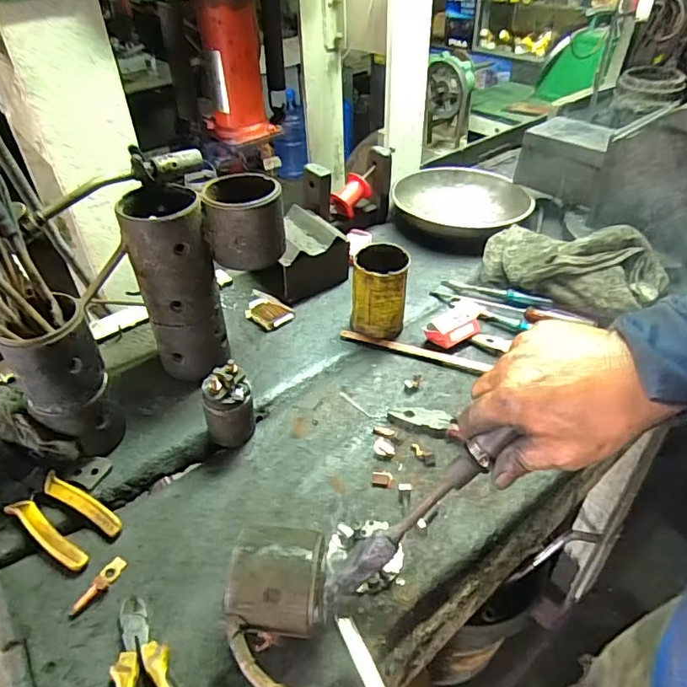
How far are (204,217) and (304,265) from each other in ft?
0.767

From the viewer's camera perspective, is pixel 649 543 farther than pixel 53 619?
Yes

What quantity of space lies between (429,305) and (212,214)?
36.8 cm

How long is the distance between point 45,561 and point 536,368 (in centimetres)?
48.0

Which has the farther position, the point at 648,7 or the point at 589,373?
the point at 648,7

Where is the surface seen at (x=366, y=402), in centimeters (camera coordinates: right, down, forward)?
(2.7, 7.3, 64.0)

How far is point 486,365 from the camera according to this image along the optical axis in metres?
0.677

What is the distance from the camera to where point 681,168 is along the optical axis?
2.302 feet

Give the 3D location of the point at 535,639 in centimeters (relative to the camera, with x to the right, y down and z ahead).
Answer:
(40.6, 62.6, 111.9)

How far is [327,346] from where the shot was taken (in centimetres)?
71.5

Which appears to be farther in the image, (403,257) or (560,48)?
(560,48)

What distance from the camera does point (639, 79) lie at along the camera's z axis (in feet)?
3.670

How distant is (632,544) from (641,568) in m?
0.054

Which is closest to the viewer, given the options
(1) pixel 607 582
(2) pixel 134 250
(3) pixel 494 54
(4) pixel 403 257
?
(2) pixel 134 250

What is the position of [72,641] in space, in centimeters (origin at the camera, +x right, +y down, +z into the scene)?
(-23.2, 25.5, 44.0)

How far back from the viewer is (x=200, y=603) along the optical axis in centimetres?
47.1

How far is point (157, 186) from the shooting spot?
0.566 meters

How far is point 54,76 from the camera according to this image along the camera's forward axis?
25.99 inches

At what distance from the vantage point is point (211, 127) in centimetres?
101.5

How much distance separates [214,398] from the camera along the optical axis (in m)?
0.535

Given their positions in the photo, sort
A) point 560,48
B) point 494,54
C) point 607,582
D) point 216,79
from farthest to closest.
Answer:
point 494,54 > point 560,48 > point 607,582 > point 216,79

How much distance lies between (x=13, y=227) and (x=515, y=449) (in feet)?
1.569

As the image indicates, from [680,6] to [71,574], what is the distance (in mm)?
1472
